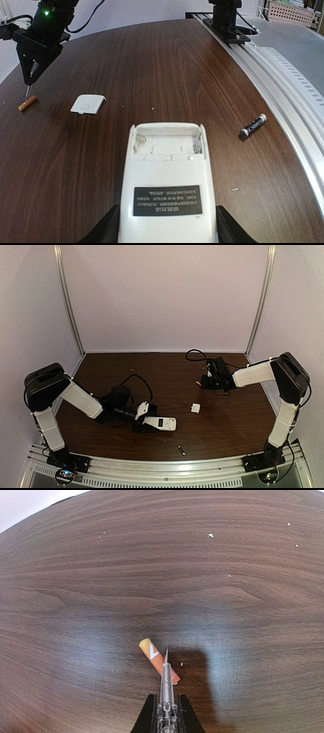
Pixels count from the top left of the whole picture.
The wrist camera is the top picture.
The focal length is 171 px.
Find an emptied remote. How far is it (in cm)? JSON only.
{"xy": [168, 167], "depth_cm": 9.8}
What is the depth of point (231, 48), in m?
0.320
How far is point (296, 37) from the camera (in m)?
0.383
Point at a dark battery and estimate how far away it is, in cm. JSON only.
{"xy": [253, 126], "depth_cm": 17.2}
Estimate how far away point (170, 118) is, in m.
0.201
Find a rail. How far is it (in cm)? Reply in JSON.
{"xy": [284, 76], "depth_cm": 24.2}
